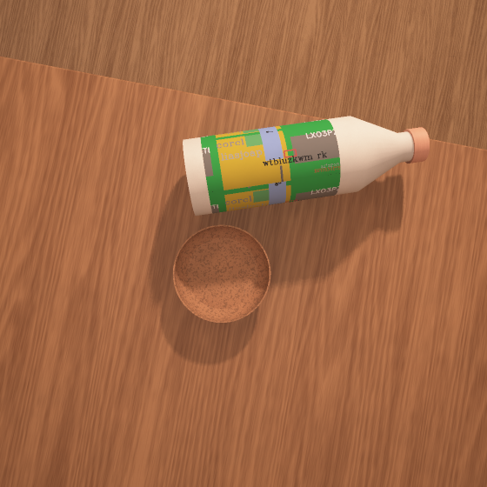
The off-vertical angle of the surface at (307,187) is 37 degrees.
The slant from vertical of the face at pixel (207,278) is 90 degrees.
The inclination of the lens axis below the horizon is 87 degrees.
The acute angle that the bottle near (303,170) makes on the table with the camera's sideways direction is 9 degrees.
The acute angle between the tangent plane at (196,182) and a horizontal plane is 19 degrees.
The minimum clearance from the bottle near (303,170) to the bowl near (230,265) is 0.011 m.
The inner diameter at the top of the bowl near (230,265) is 0.084 m.
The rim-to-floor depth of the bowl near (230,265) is 0.019 m.
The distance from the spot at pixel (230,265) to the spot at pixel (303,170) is 0.113 m.
